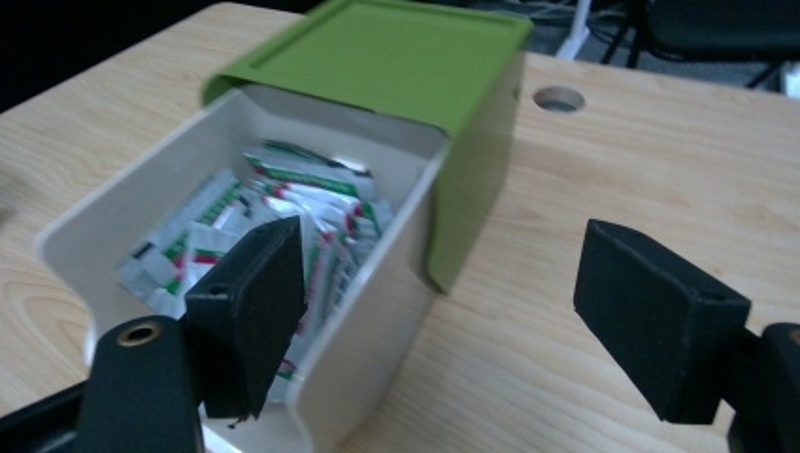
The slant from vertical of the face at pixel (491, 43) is 87°.
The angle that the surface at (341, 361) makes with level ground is 87°.
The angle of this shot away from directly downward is 42°.
